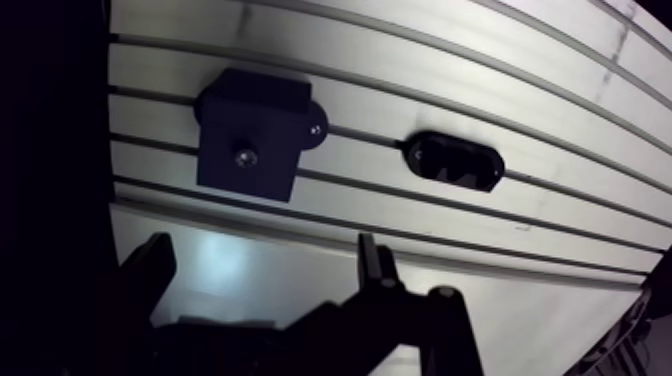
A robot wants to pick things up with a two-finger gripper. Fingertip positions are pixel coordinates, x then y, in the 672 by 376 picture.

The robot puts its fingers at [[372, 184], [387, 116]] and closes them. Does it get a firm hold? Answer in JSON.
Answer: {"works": false, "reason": "misses"}

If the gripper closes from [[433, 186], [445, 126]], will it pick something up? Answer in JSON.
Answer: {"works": true}

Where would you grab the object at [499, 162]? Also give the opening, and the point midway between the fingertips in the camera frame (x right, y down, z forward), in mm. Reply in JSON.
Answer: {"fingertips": [[456, 191], [471, 126]], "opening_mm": 70, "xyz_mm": [124, -36, 345]}

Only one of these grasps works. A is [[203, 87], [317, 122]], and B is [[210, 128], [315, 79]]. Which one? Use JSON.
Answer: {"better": "A", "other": "finger_hits_object"}

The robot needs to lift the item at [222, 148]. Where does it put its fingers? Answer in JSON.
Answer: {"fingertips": [[197, 127], [310, 150]]}

